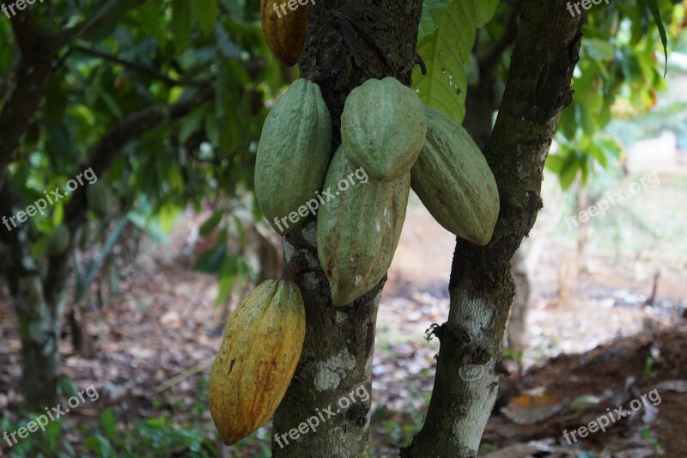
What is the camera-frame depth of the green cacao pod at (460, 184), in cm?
151.8
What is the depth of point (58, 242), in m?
3.852
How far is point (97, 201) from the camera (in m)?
3.844
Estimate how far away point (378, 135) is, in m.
1.451
